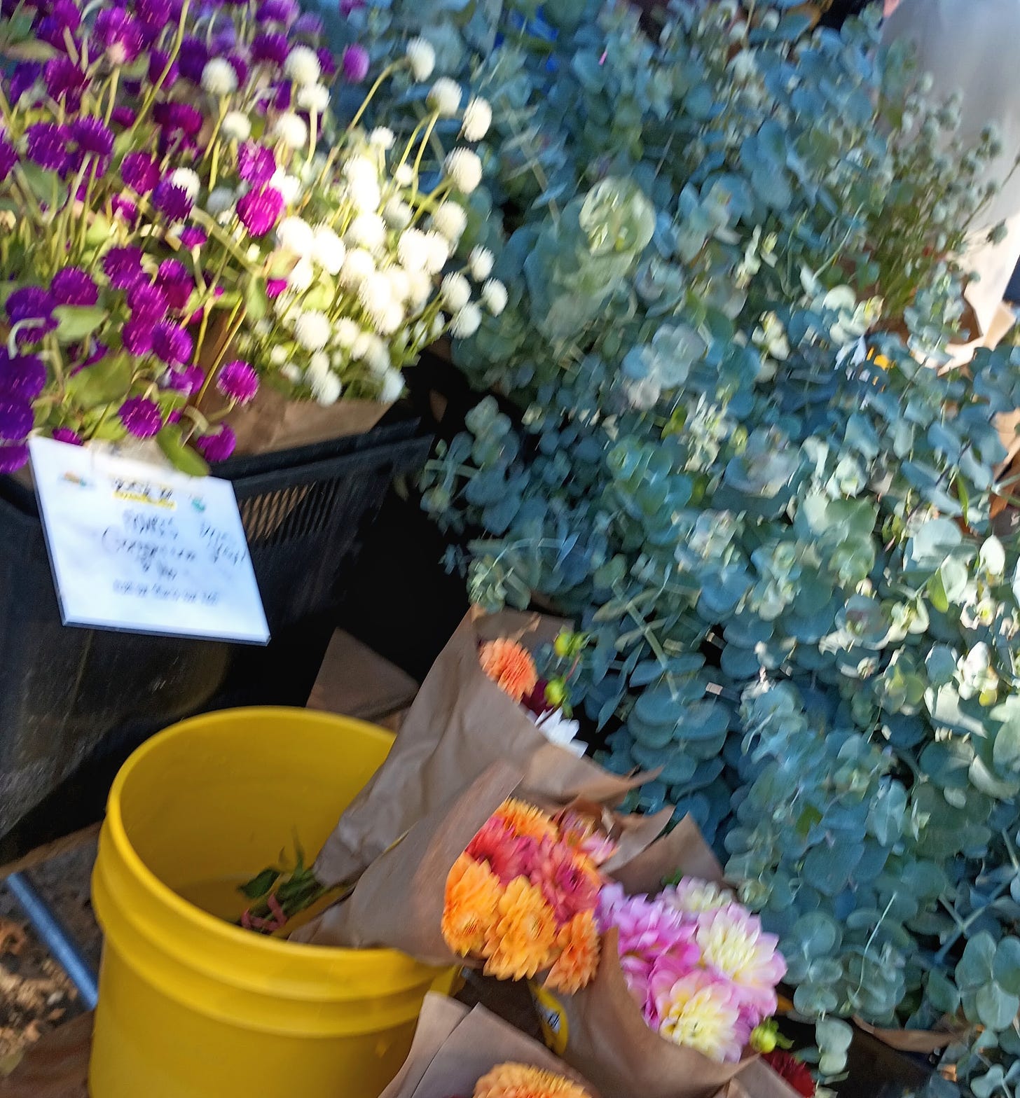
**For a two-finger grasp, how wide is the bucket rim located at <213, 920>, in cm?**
27.4 cm

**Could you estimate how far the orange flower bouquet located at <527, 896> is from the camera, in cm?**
I'd say 114.9 cm.

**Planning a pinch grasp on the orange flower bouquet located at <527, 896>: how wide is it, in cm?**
It's about 13.5 cm across.

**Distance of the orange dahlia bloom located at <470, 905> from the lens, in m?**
Around 1.137 m.

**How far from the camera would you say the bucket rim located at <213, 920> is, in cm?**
Looks like 110.6 cm.

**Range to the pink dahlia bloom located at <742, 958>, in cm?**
It's 114.8 cm away.

